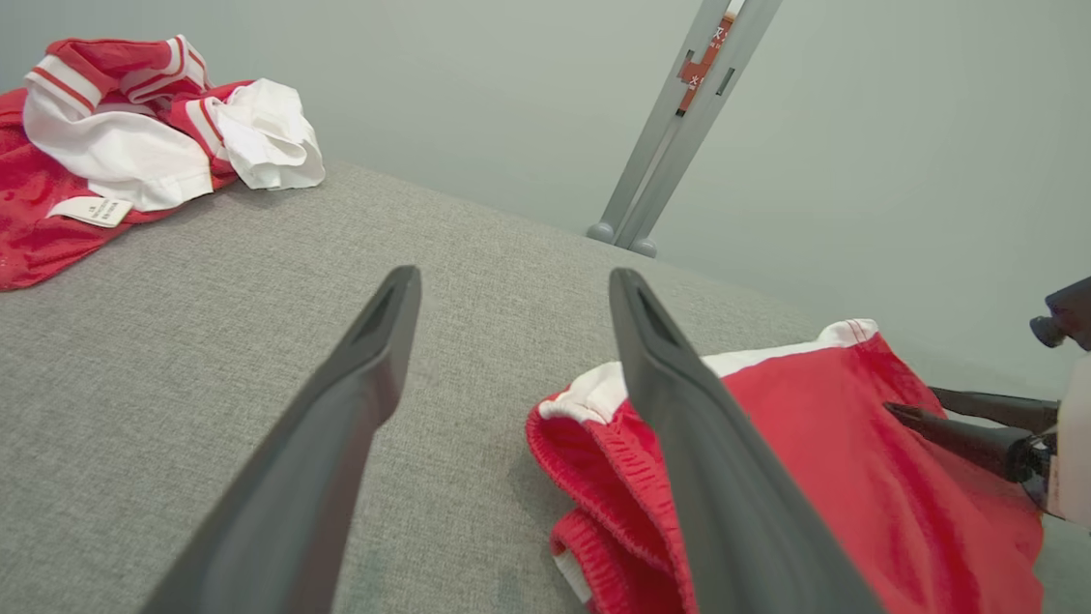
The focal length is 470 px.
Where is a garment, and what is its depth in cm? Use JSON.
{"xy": [107, 131], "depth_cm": 26.3}
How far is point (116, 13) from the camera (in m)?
0.628
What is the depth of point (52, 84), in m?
0.237
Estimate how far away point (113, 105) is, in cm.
27.3
